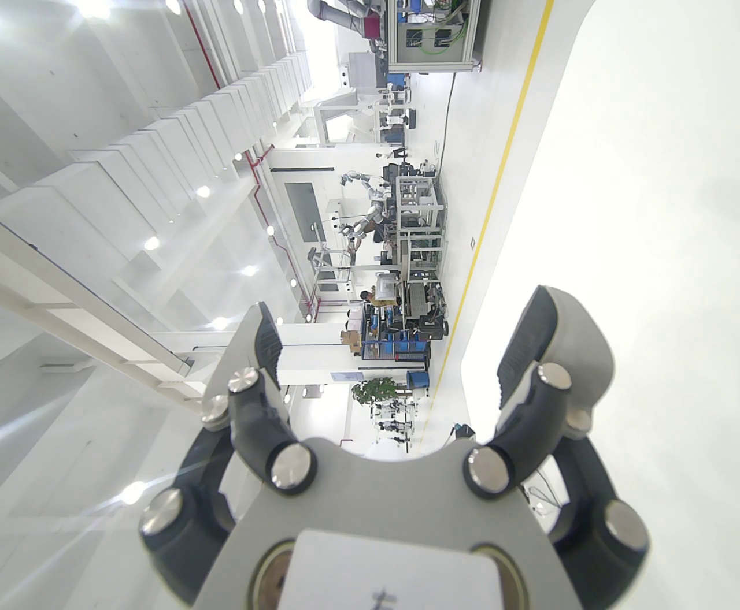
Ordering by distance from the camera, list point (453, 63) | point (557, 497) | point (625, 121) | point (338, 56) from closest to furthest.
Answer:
point (625, 121)
point (557, 497)
point (453, 63)
point (338, 56)

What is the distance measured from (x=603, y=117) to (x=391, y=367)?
592.9 cm

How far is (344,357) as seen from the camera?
583.6cm

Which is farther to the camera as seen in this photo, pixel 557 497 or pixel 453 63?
pixel 453 63

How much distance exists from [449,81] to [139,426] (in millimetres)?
7017

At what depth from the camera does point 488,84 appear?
2.413 meters

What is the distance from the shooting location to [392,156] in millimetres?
6500

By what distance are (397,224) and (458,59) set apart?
7.649 ft

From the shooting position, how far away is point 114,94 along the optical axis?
3456 millimetres

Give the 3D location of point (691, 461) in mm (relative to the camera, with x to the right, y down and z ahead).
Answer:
(259, 153, 220)

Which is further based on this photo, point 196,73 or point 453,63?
point 196,73

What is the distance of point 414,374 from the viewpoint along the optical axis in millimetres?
5956

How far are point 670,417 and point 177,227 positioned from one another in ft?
18.309

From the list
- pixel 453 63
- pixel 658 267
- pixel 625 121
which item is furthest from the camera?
pixel 453 63

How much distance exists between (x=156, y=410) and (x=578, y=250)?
6.139 metres

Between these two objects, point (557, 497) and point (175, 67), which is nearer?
point (557, 497)

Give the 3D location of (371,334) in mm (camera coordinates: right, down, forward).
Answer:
(-439, 1039, 5448)

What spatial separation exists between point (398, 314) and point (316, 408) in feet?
14.046

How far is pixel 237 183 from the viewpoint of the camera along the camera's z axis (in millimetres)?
5164

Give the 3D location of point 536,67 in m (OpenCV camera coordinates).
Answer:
(0.934, -1.417, 1.671)

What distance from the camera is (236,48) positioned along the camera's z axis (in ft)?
16.207

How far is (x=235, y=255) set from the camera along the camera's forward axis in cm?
536.2

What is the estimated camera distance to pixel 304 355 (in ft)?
19.283
